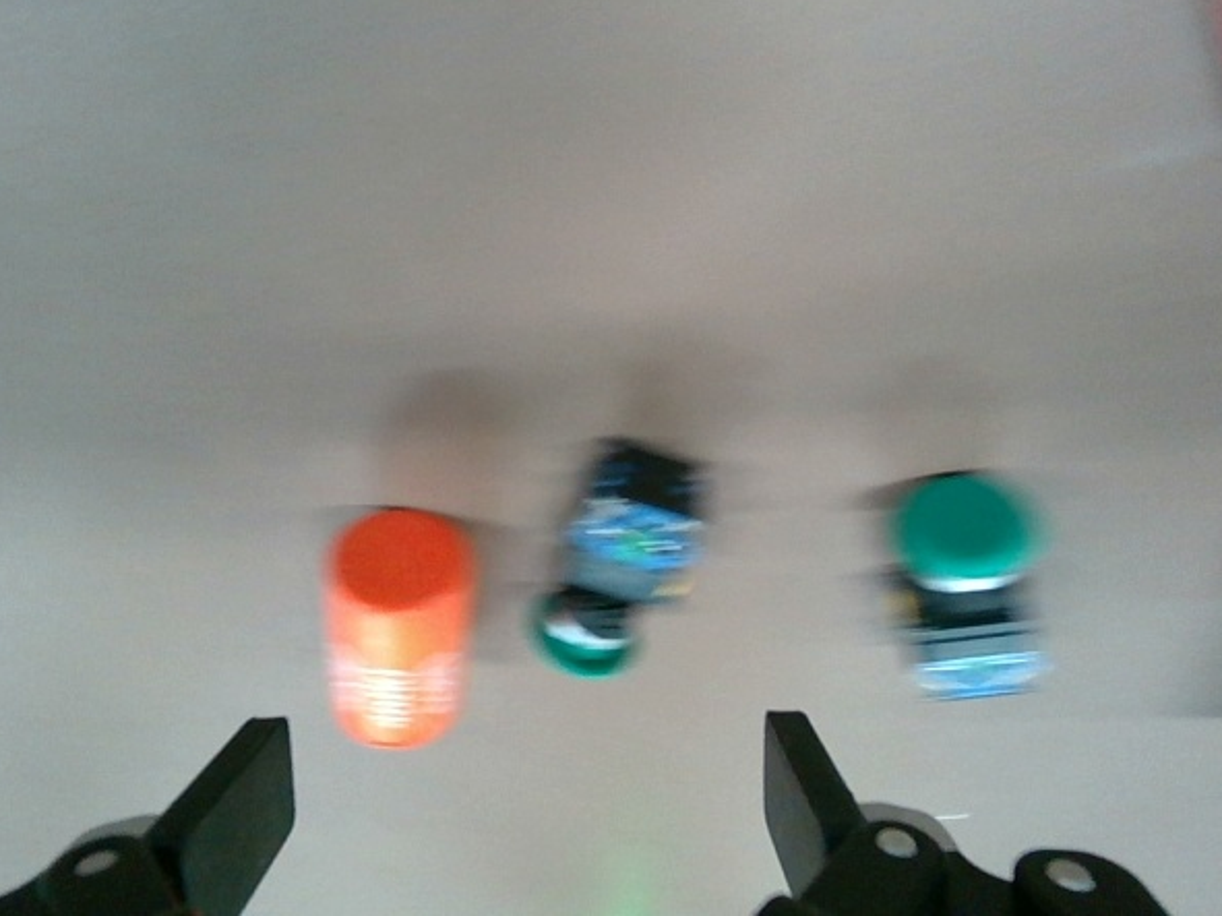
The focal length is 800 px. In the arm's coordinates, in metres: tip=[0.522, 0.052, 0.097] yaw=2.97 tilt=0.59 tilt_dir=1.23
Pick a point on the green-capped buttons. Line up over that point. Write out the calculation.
Green-capped buttons: pixel (619, 546)
Where the gripper would land: (584, 418)
Gap right in the image ≈ 0.012 m
Gap up in the image ≈ -0.025 m
Image right, in the arm's axes = (cos(yaw), sin(yaw)) = (cos(2.97), sin(2.97)) = (-0.985, 0.171)
Image up, in the arm's axes = (-sin(yaw), cos(yaw)) = (-0.171, -0.985)
Move = gap right × image right + gap up × image up = 0.012 × (-0.985, 0.171) + (-0.025) × (-0.171, -0.985) = (-0.008, 0.027) m
Goal = tip + move = (0.522, 0.052) + (-0.008, 0.027) = (0.514, 0.079) m
Distance to move = √((-0.008)² + 0.027²) = 0.028 m
Lined up before moving (within 0.02 m)? 0.028 ≥ 0.02, so no
